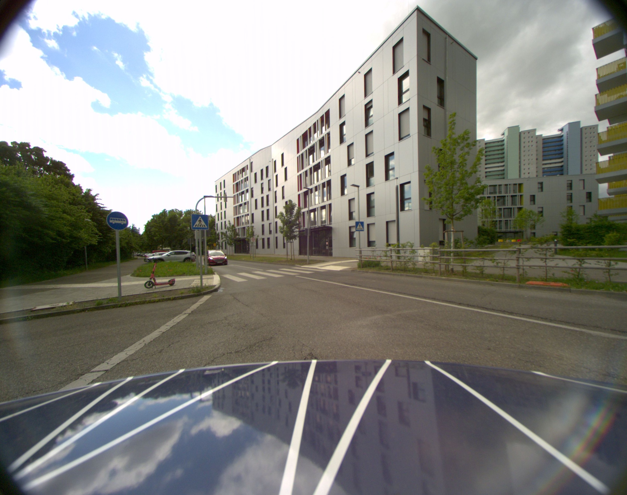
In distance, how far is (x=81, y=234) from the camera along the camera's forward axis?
14.5 metres

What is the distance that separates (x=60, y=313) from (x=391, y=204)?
18.9 meters

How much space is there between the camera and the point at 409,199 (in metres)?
17.1

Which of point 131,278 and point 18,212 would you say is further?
point 131,278

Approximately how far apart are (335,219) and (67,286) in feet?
68.7

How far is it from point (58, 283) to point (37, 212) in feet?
12.1

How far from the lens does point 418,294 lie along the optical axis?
7103 mm

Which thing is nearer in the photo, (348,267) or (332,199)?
(348,267)

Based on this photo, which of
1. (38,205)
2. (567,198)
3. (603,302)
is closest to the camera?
(603,302)

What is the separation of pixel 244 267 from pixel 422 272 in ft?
48.5

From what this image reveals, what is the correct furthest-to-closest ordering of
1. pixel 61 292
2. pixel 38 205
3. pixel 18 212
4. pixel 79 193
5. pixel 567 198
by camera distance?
1. pixel 567 198
2. pixel 79 193
3. pixel 38 205
4. pixel 18 212
5. pixel 61 292

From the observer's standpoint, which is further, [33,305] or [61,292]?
[61,292]

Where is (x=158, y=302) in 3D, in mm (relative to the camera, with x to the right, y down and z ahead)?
(-5185, 1755, 7324)

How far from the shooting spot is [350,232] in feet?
75.7

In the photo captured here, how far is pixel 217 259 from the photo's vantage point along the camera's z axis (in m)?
22.4

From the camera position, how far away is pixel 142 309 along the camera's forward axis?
6762mm

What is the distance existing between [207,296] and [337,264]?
1092 cm

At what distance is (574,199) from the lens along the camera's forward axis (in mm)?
48391

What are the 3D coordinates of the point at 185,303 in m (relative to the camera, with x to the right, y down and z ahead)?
(-4.24, 1.77, 7.24)

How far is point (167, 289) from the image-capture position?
946 centimetres

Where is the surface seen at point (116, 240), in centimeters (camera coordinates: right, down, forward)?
(-2401, -112, 2666)

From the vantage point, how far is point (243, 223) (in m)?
53.7

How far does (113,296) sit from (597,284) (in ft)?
55.6
